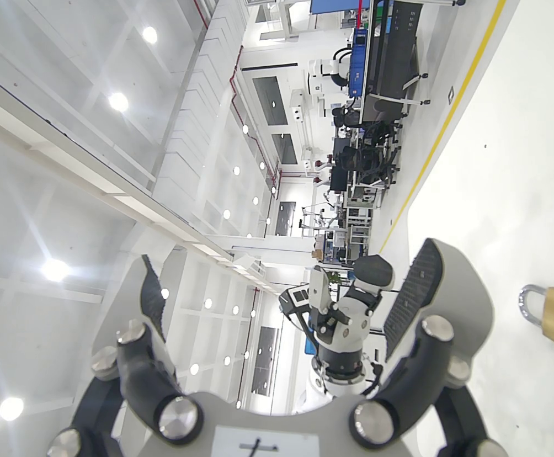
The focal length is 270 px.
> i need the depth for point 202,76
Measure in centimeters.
Roughly 442.5 cm.
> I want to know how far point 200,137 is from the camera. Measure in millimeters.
Roughly 4513 mm.
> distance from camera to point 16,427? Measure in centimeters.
Roughly 216.4 cm.
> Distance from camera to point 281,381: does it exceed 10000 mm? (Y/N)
N.
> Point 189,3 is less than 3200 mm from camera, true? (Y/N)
N.
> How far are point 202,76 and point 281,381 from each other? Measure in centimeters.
Roughly 623.9 cm.
